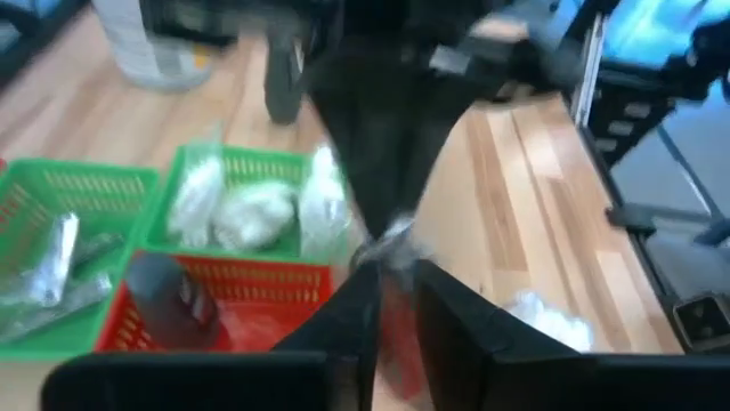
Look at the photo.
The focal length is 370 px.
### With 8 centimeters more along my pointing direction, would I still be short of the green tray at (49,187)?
yep

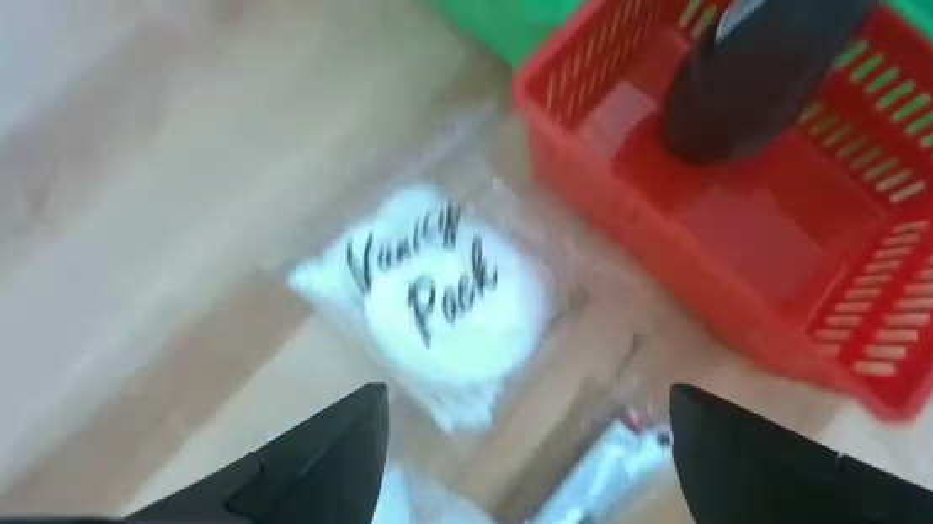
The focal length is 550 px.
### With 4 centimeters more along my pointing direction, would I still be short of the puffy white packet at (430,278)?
yep

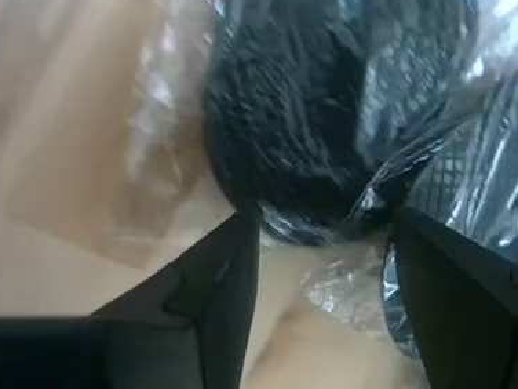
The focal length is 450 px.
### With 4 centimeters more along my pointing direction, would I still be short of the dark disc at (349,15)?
nope

